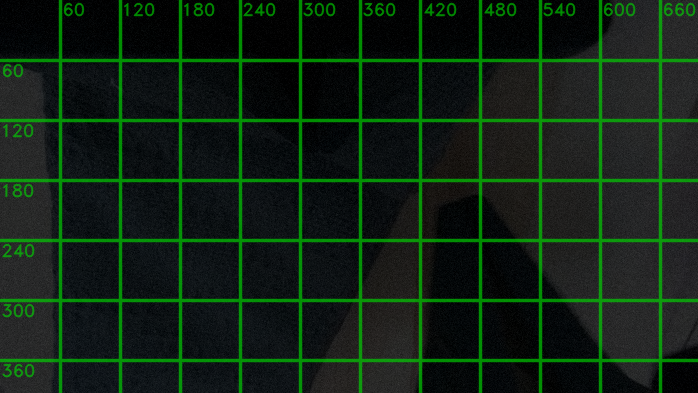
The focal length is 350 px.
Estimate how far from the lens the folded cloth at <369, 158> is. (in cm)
11.4 centimetres
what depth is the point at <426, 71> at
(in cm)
9.6 centimetres
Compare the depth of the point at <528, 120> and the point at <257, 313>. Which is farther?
The point at <257, 313>
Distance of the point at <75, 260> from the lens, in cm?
13.6 centimetres
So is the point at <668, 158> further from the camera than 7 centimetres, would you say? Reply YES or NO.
YES
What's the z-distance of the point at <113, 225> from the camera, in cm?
13.1 centimetres
